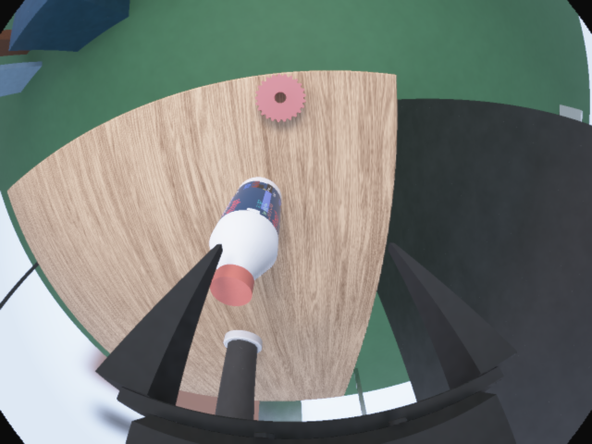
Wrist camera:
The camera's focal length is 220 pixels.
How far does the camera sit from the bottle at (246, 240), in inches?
6.3 in.

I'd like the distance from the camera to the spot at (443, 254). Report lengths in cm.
58.9 cm.

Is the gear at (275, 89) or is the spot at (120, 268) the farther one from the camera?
The spot at (120, 268).

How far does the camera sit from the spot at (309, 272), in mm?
348 mm.

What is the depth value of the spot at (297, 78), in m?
0.213 m.

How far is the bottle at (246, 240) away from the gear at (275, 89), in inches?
6.6 in.

